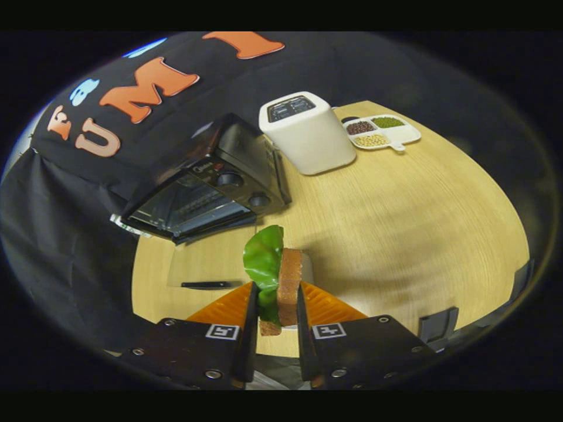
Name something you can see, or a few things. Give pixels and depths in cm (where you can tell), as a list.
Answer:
- round wooden table (412, 211): 23.9 cm
- black toaster oven (204, 185)
- white toaster (307, 135): 27.1 cm

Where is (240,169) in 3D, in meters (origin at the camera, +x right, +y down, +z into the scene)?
(-0.055, -0.065, 0.251)

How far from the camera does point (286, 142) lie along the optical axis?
0.29m

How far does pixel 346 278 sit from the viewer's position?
249mm

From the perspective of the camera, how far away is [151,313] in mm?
460

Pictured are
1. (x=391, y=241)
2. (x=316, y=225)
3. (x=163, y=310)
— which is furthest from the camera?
(x=163, y=310)

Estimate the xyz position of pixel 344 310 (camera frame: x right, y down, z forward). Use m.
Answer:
(0.035, 0.062, 0.089)

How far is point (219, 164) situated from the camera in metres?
0.23

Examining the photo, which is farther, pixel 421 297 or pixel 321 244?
pixel 321 244

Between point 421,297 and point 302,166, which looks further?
point 302,166

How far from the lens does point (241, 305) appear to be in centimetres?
10.0

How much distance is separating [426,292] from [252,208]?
1.033 ft

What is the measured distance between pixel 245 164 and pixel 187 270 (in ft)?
1.19

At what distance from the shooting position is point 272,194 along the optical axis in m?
0.31

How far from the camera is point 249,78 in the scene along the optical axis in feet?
1.62

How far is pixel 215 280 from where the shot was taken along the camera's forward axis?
0.37 metres

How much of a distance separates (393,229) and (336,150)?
0.17m

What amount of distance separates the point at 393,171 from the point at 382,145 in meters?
0.07
